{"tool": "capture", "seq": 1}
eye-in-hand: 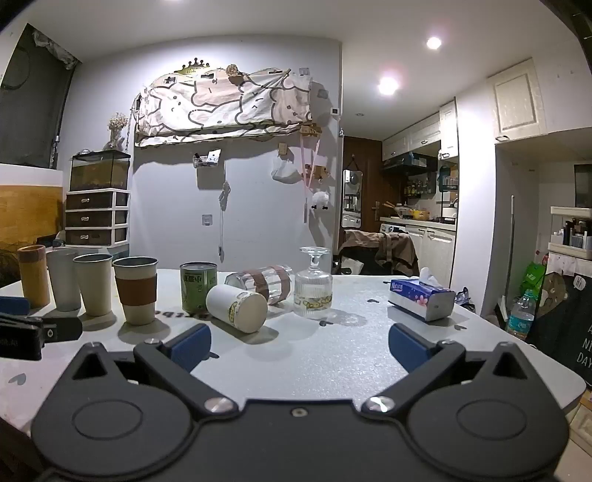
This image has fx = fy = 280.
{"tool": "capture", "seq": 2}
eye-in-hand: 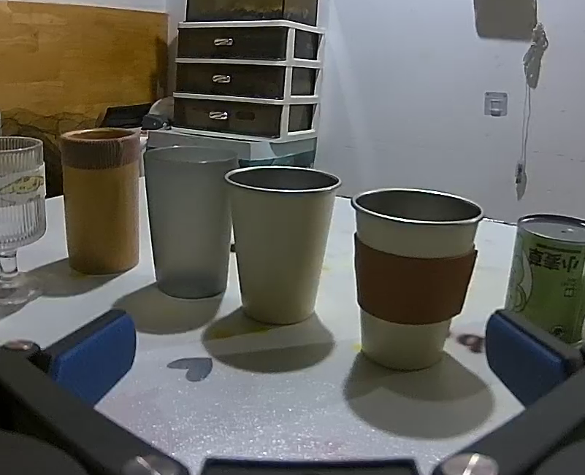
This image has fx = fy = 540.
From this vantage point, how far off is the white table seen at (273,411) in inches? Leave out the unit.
12
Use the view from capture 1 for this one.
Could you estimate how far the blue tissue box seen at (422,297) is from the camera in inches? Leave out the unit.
19
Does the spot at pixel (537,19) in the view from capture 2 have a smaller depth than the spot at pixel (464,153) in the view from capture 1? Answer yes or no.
Yes
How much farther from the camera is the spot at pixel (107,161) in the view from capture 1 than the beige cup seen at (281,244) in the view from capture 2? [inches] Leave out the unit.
27
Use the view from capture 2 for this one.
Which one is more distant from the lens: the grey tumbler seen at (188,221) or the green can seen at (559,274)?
grey tumbler
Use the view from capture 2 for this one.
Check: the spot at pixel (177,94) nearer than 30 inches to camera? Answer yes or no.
No
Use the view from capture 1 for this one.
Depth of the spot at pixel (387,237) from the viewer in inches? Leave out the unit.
56
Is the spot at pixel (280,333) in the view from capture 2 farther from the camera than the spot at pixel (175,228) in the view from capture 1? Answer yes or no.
No
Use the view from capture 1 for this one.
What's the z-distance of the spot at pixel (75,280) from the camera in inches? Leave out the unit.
16
